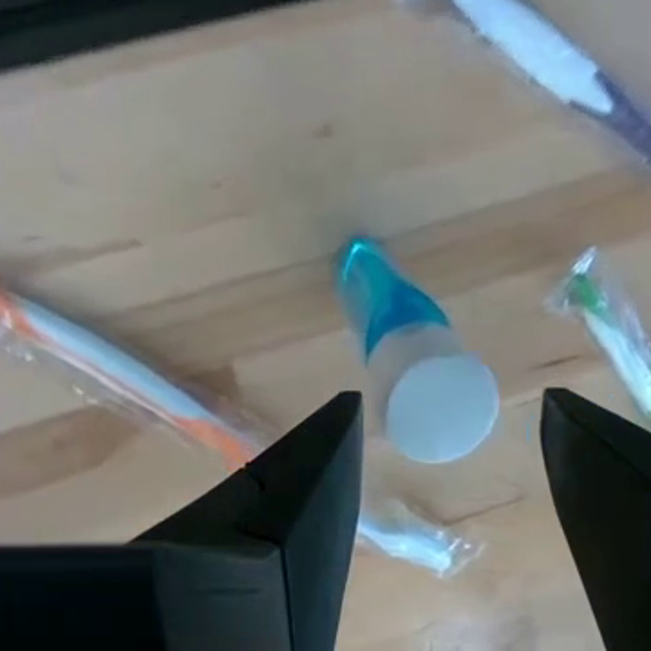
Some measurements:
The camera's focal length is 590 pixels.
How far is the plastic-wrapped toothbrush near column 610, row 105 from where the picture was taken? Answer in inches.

Approx. 7.3 inches

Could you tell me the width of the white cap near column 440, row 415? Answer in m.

Approx. 0.022 metres

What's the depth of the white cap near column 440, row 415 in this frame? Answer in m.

Approx. 0.110 metres

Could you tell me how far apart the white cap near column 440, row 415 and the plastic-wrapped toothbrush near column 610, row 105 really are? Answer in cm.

Approx. 12.8 centimetres

